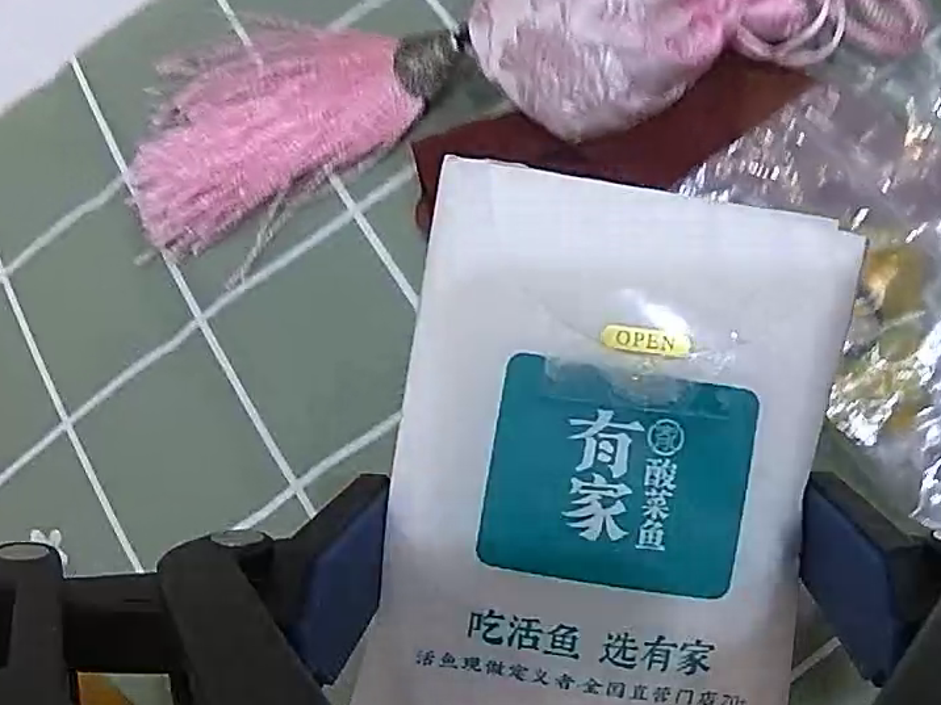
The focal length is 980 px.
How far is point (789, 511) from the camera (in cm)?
13.9
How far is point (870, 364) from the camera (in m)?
0.214
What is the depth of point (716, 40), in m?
0.219
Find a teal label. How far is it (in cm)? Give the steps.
Location: (619, 478)
Opposite edges: (491, 457), (744, 498)
Span in pixels = sqrt((744 - 491)^2 + (498 - 457)^2) = 256 px
Actual span ≈ 3.7 cm
Distance from the camera = focal length * actual span / span in pixels = 980 * 3.7 / 256 = 14.2 cm
